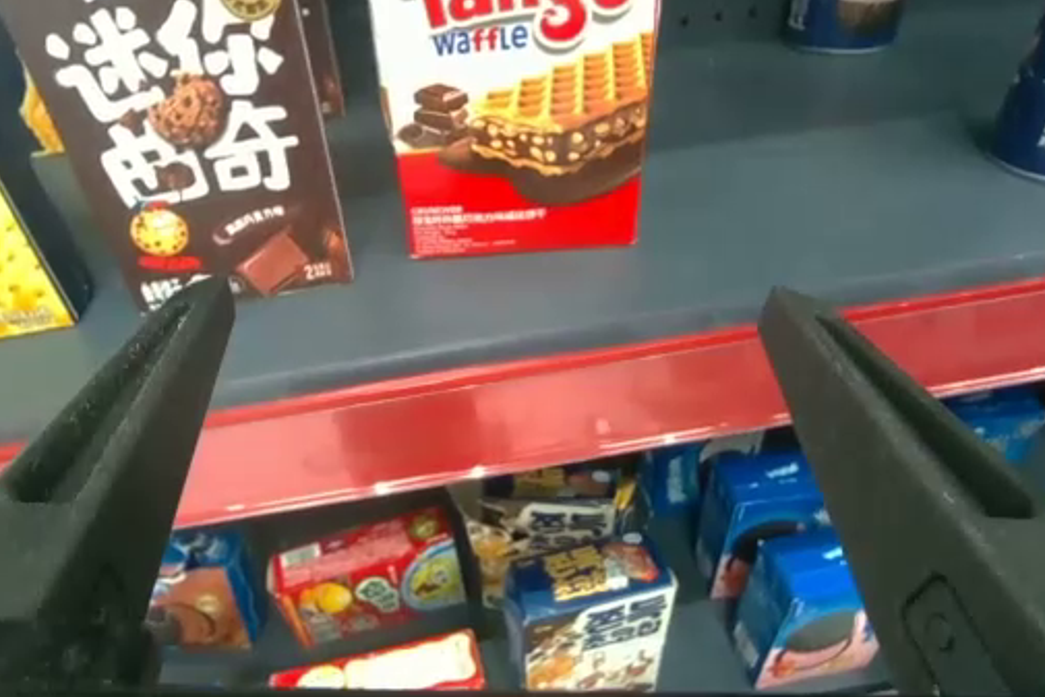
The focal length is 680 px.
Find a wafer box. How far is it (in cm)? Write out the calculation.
Location: (516, 98)
Edges: (385, 110), (648, 110)
Apparent size = 648 − 385 = 263 px
Real size ≈ 9.8 cm
Depth = focal length × real size / apparent size = 680 × 9.8 / 263 = 25.3 cm
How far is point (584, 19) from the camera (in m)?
0.234
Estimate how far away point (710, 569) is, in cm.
59.4
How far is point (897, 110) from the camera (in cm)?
37.6
